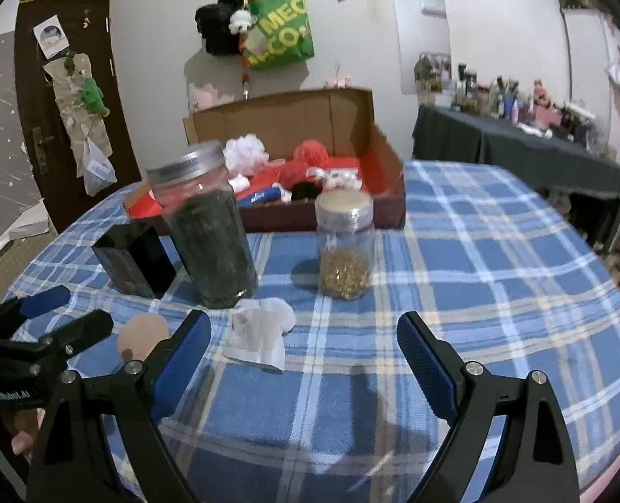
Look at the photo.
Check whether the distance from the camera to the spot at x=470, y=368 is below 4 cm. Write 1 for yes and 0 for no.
0
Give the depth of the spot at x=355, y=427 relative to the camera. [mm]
That's 120 mm.
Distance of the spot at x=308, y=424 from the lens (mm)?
124 mm.
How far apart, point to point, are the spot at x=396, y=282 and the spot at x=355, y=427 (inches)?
4.9 in or so.
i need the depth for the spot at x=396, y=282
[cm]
About 20.9 cm.
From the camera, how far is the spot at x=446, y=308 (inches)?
The depth is 7.0 in.
